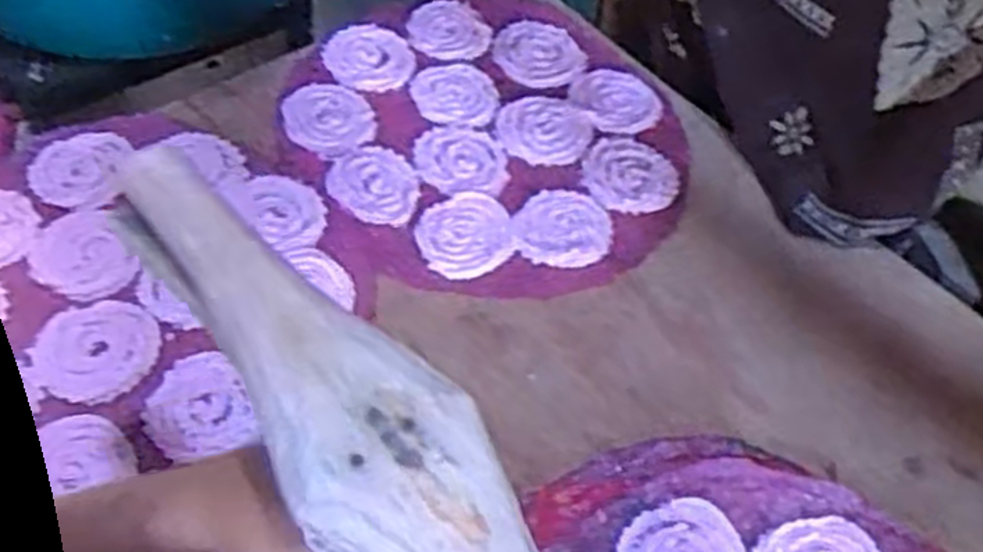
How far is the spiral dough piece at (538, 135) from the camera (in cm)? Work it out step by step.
Endpoints: (494, 131), (593, 131)
Physical size ≈ 8.3 cm
Size in pixels = 593 − 494 = 99 px
Focal length ≈ 1050 px
Distance = focal length × physical size ÷ size in pixels = 1050 × 8.3 ÷ 99 = 88.0 cm
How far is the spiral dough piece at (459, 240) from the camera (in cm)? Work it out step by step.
Endpoints: (414, 238), (514, 238)
Physical size ≈ 7.4 cm
Size in pixels = 514 − 414 = 100 px
Distance = focal length × physical size ÷ size in pixels = 1050 × 7.4 ÷ 100 = 77.7 cm
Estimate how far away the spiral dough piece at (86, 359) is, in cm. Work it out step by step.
Endpoints: (26, 352), (160, 352)
Physical size ≈ 8.8 cm
Size in pixels = 160 − 26 = 134 px
Distance = focal length × physical size ÷ size in pixels = 1050 × 8.8 ÷ 134 = 69.0 cm
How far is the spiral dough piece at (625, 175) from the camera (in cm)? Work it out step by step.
Endpoints: (582, 174), (680, 174)
Physical size ≈ 8.0 cm
Size in pixels = 680 − 582 = 98 px
Distance = focal length × physical size ÷ size in pixels = 1050 × 8.0 ÷ 98 = 85.7 cm
